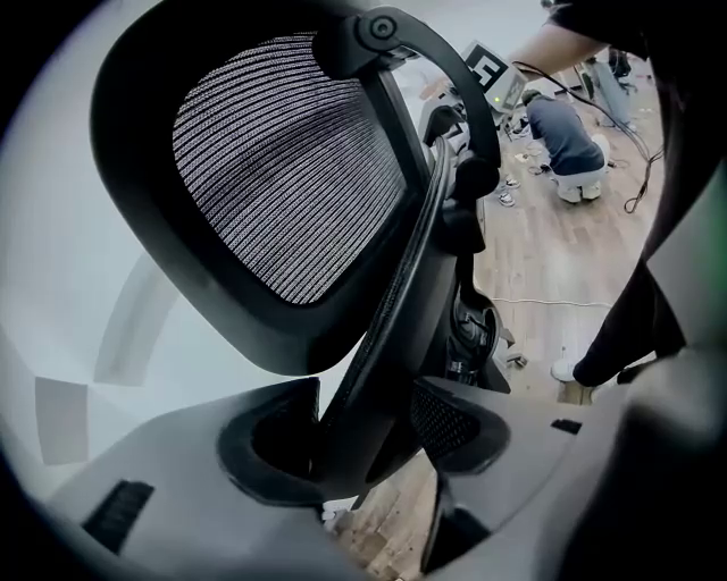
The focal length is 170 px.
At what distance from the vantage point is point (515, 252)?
97.8 centimetres

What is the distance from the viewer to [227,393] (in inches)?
22.35

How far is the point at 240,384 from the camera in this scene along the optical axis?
61.2 centimetres

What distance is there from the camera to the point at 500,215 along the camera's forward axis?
1.17 meters

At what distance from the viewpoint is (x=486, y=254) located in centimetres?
111.8

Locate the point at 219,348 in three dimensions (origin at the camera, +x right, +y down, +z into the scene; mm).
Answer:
(-619, 253, 584)

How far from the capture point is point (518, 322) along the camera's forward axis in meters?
0.81

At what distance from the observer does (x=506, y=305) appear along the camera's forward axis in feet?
2.95

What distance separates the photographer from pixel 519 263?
92.8 centimetres

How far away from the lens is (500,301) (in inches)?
36.77
